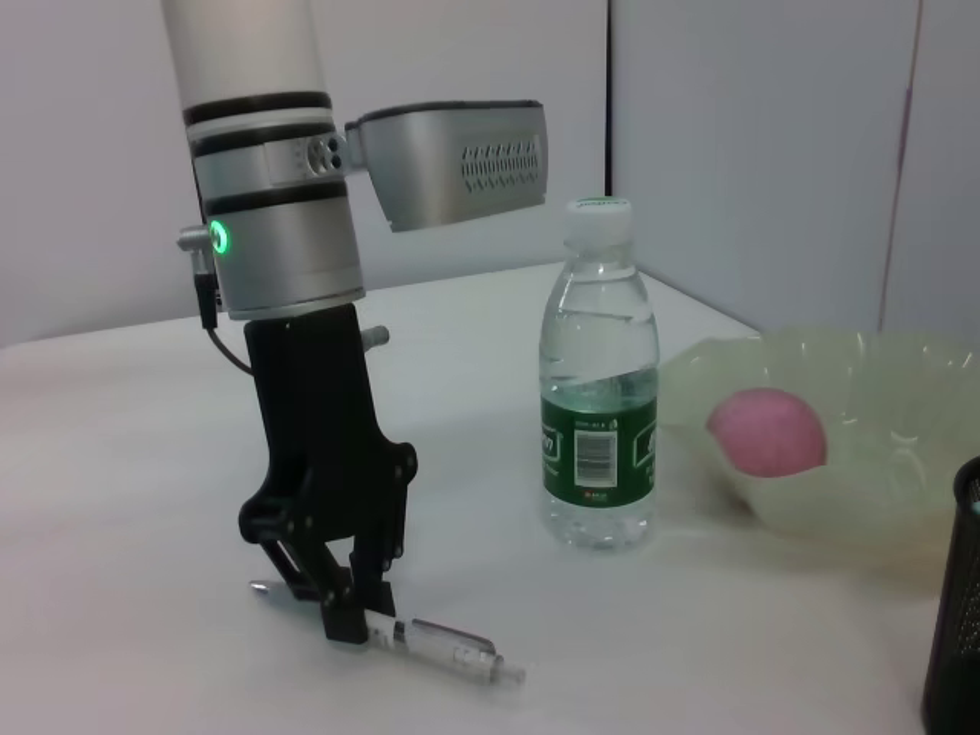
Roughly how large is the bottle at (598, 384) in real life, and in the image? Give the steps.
Actual size: about 18.2 cm
Endpoints: (598, 198), (598, 548)
Apparent size = 548 - 198 = 350 px
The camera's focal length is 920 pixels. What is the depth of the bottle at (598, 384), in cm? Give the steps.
Depth = focal length * actual size / apparent size = 920 * 18.2 / 350 = 47.8 cm
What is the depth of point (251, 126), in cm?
34.2
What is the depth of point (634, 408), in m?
0.453
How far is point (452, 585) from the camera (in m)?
0.467
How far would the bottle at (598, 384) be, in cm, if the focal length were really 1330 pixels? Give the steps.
Depth = focal length * actual size / apparent size = 1330 * 18.2 / 350 = 69.2 cm
